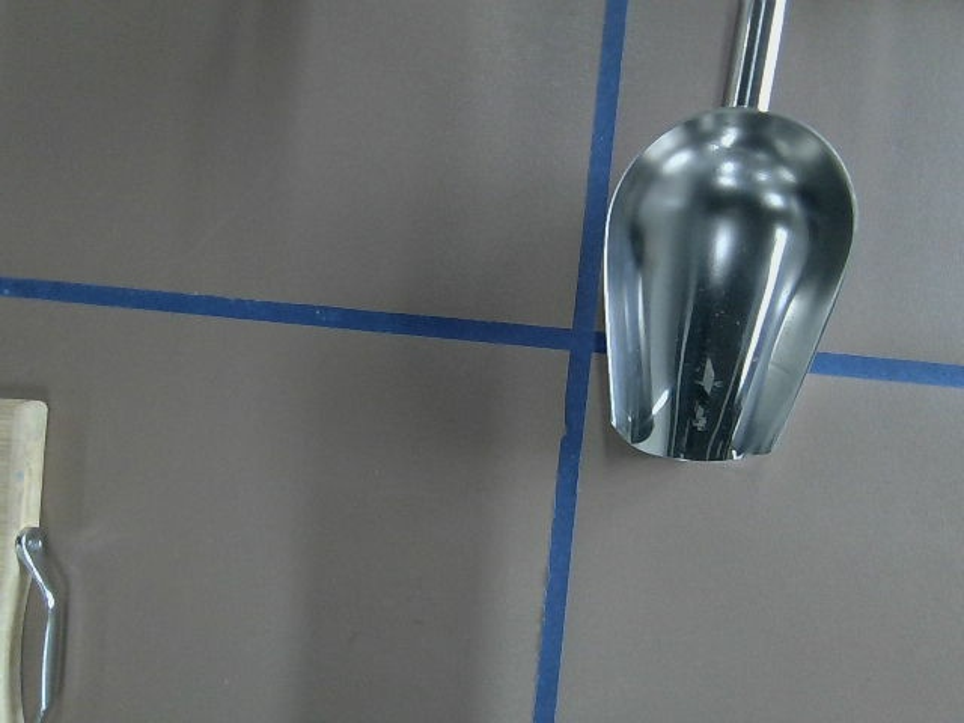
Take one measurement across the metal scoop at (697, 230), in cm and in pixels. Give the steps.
Actual size ≈ 9.7 cm
Edge pixels: (606, 230), (853, 230)
Size in the image = 853 − 606 = 247 px
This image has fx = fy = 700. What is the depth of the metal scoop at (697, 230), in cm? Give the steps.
Distance from the camera = focal length × actual size / size in the image = 700 × 9.7 / 247 = 27.5 cm
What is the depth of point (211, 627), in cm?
33.7
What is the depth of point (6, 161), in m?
0.35
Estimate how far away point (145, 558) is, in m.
0.34
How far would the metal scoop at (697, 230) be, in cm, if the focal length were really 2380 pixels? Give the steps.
Distance from the camera = focal length × actual size / size in the image = 2380 × 9.7 / 247 = 93.5 cm
